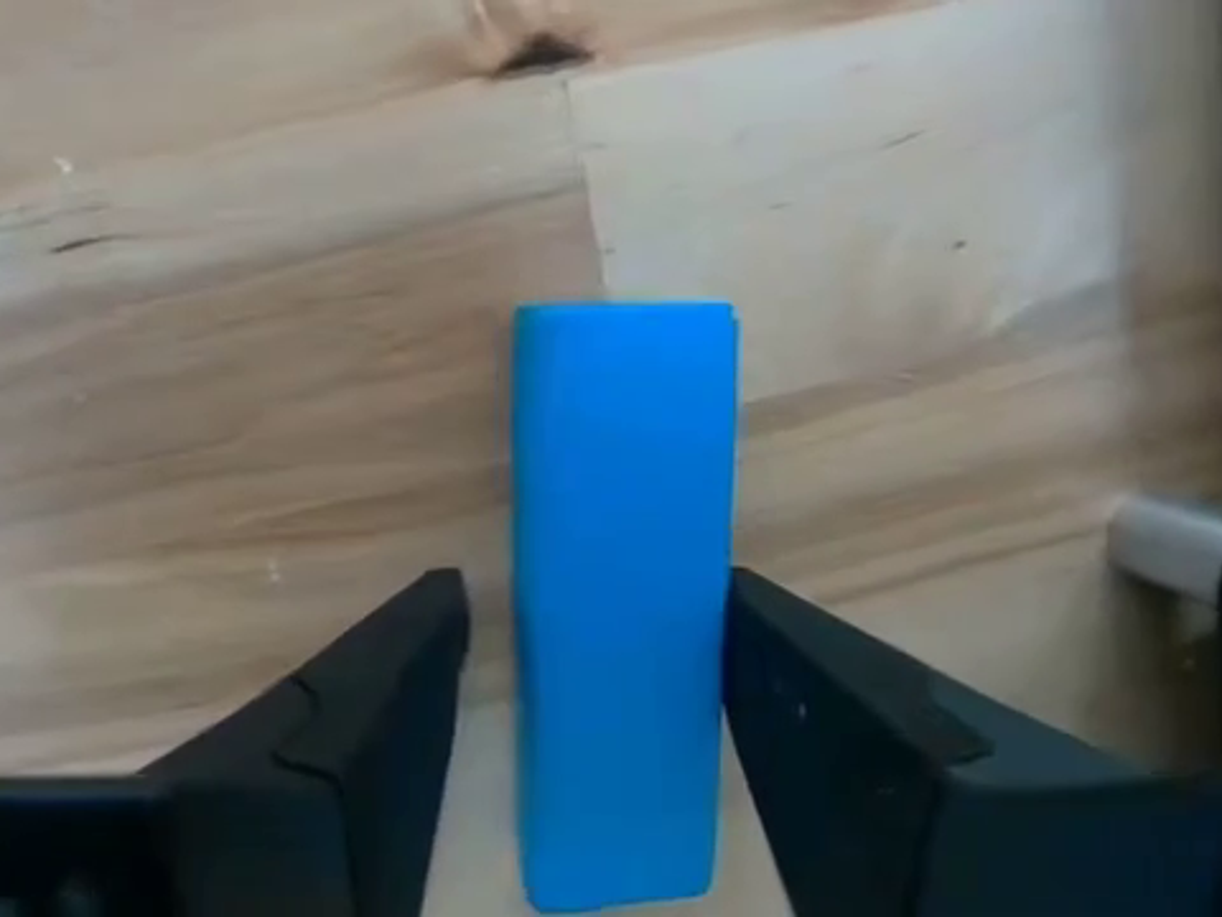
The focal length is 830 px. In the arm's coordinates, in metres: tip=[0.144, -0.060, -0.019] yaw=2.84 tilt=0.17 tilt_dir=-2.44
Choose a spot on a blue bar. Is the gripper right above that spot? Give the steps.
Blue bar: pixel (622, 599)
Spot straight below the gripper: (592, 602)
Gap right in the picture ≈ 0.000 m
Gap up in the picture ≈ 0.006 m
Picture right, in the arm's axes = (cos(yaw), sin(yaw)) = (cos(2.84), sin(2.84)) = (-0.955, 0.297)
Picture up, in the arm's axes = (-sin(yaw), cos(yaw)) = (-0.297, -0.955)
Move = gap right · picture right + gap up · picture up = 0.000 · (-0.955, 0.297) + 0.006 · (-0.297, -0.955) = (-0.002, -0.006) m
Goal = tip + move = (0.144, -0.060) + (-0.002, -0.006) = (0.142, -0.066) m
Distance to move = √((-0.002)² + (-0.006)²) = 0.006 m
Lined up (within 0.02 m)? 0.006 < 0.02, so yes
